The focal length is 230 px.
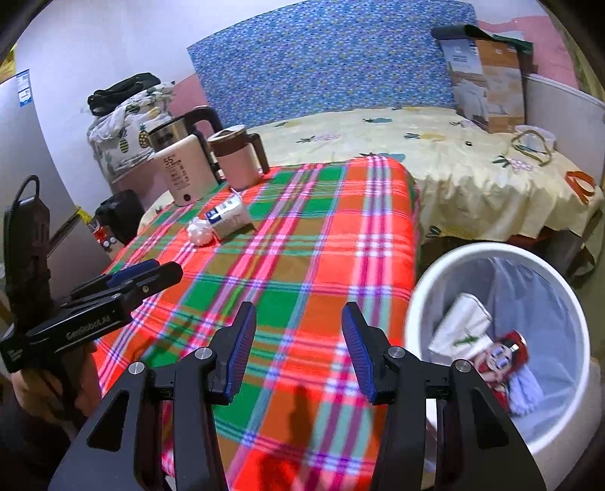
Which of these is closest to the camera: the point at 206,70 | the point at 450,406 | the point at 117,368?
the point at 450,406

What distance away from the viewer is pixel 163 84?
0.926 m

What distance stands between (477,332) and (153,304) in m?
0.436

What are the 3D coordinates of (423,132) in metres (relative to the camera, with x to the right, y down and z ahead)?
(0.515, -0.481, 0.815)

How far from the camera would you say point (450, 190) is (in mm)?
515

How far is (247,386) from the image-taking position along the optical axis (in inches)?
6.88

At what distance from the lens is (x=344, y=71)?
1.113 meters

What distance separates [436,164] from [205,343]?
677mm

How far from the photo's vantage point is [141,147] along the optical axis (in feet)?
3.058

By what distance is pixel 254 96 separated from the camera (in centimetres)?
131.4

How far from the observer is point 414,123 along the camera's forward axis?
940mm

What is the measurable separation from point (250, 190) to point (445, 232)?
545mm

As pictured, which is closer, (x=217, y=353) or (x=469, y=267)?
(x=217, y=353)

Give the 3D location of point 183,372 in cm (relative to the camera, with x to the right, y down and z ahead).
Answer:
(-4.0, 4.3, 6.3)

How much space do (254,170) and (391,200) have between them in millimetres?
309

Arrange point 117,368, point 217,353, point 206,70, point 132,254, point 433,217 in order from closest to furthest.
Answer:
point 217,353 → point 117,368 → point 132,254 → point 433,217 → point 206,70

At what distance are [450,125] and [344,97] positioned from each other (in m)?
0.675

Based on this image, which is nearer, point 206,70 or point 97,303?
point 97,303

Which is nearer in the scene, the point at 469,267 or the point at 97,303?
the point at 97,303

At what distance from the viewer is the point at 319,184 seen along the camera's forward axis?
0.430 meters

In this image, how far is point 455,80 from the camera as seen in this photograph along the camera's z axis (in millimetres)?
872

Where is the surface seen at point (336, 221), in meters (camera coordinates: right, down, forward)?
(0.048, -0.034, 0.329)

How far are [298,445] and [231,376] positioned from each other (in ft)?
0.401
